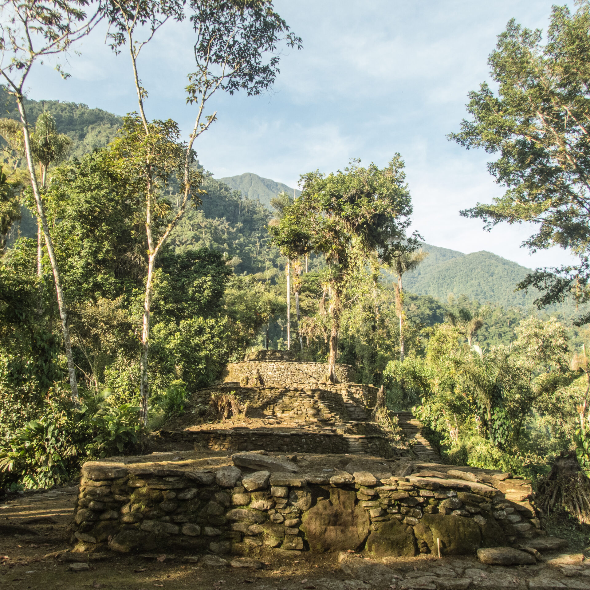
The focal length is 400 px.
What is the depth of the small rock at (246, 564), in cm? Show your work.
Edge pixels: (229, 563), (264, 565)
Physical size ≈ 35.7 cm
Size in pixels = sqrt((264 - 229)^2 + (565 - 563)^2) = 35 px
Depth = focal length * physical size / size in pixels = 400 * 35.7 / 35 = 408.0 cm
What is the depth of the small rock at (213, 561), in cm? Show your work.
Edge pixels: (202, 559), (228, 562)
Physical size ≈ 26.7 cm
Size in pixels = sqrt((228 - 202)^2 + (562 - 559)^2) = 26 px
Depth = focal length * physical size / size in pixels = 400 * 26.7 / 26 = 410.8 cm
